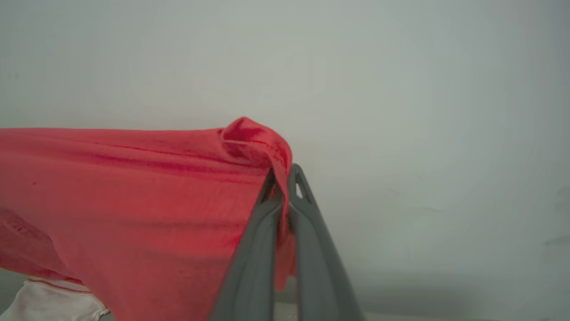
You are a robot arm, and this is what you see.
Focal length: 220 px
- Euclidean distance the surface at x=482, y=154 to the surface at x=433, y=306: 313 millimetres
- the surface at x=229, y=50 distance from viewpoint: 212 millimetres
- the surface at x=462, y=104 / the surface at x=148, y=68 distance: 324 millimetres
